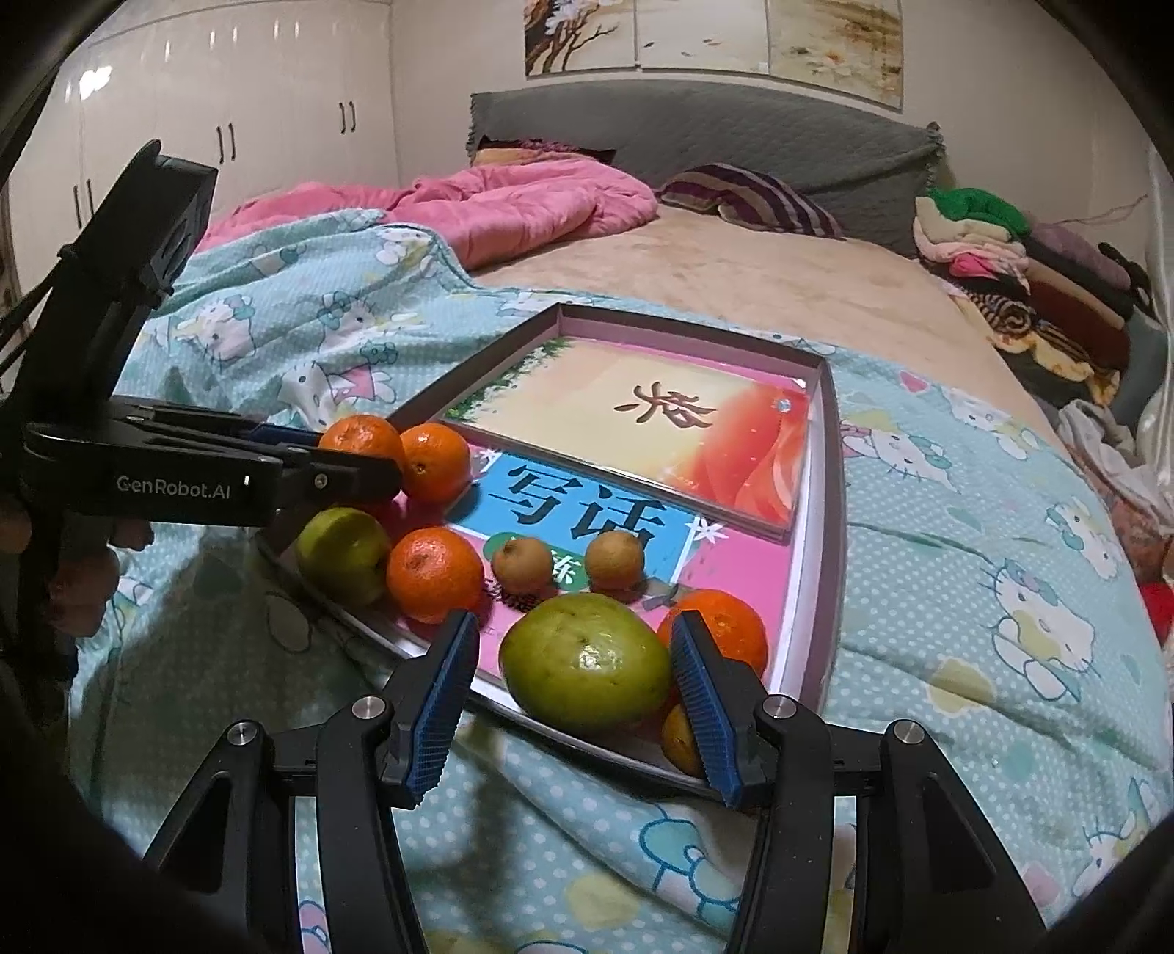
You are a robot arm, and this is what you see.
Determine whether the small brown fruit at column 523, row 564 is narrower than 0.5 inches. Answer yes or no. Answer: no
